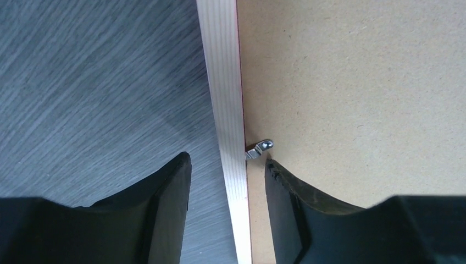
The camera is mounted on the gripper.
From the hand's current position, the small metal clip near (264, 145) is to the right.
The range from the camera to the small metal clip near (264, 145) is 15.1 centimeters.
